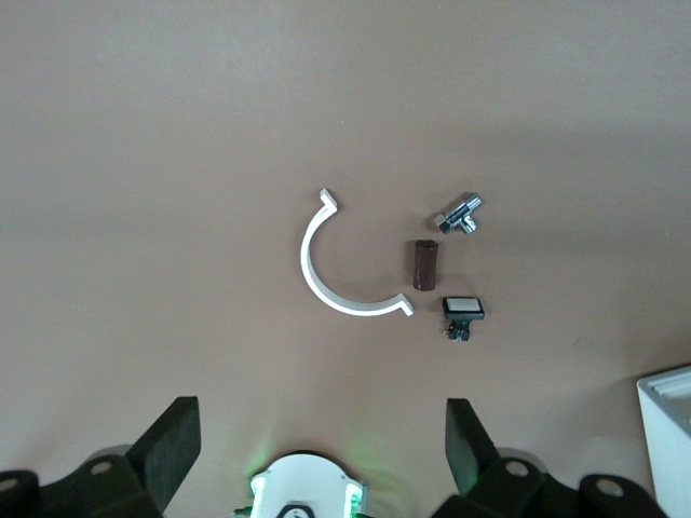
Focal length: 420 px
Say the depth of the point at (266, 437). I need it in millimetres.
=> 692 millimetres
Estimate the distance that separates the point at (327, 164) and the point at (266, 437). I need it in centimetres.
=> 46.2 centimetres
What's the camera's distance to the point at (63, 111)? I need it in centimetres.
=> 50.1 centimetres
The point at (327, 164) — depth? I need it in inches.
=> 20.1 inches
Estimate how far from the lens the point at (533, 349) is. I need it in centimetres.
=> 59.9 centimetres
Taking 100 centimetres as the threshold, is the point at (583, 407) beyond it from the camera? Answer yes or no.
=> no
